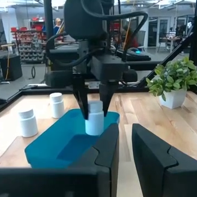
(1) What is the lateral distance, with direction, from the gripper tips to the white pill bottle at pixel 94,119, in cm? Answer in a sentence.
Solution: The side-to-side move that centers the gripper on the white pill bottle at pixel 94,119 is 4.2cm to the left.
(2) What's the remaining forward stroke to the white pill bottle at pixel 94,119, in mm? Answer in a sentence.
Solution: Along the gripper's pointing direction, the white pill bottle at pixel 94,119 lies ahead of the fingertips by 238mm.
